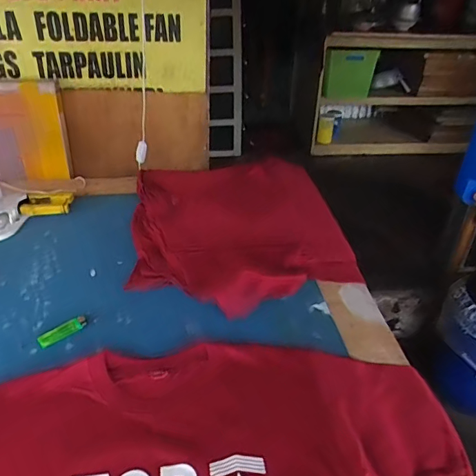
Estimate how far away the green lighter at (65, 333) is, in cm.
73.0
